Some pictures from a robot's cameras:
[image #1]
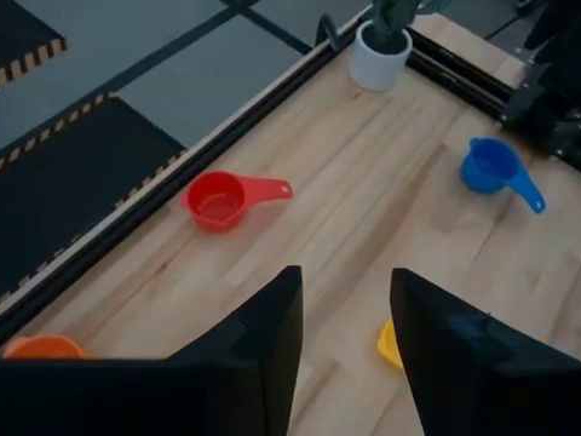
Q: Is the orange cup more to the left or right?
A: left
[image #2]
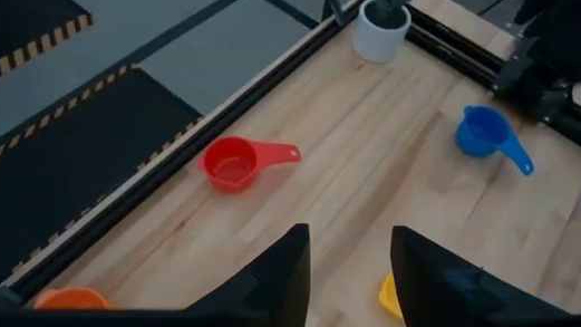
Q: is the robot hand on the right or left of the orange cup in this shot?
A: right
